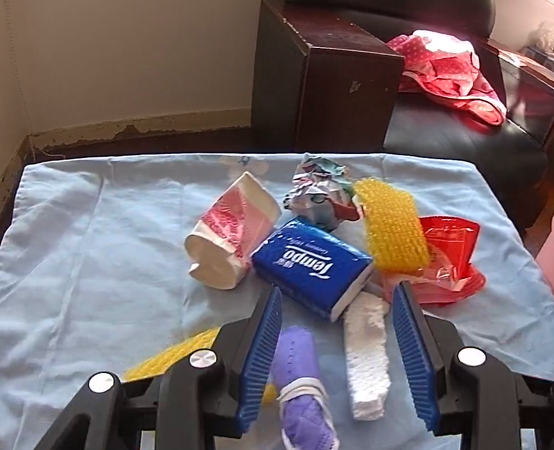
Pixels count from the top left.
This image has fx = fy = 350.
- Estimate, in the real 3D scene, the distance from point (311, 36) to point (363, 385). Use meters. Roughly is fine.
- 0.58 m
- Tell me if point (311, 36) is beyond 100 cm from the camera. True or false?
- false
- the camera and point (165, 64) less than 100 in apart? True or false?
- true
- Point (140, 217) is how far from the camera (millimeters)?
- 305 mm
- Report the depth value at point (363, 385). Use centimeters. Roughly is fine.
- 20 cm
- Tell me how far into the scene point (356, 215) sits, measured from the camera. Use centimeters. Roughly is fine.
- 29 cm
